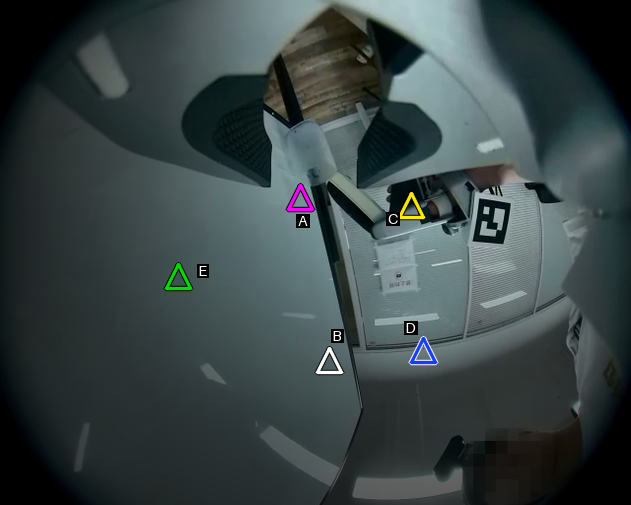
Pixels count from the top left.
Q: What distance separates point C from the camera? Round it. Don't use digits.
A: Six inches.
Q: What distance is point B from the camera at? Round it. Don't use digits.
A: Ten inches.
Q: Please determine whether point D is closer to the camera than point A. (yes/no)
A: No.
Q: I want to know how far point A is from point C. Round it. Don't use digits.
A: Seven inches.
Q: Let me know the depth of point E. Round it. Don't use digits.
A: Three inches.
